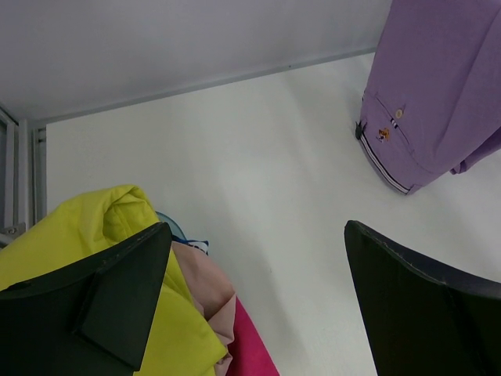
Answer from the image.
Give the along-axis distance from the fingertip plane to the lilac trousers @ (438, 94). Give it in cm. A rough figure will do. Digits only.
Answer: 28
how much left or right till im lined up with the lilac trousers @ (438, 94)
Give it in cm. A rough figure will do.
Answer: right 24
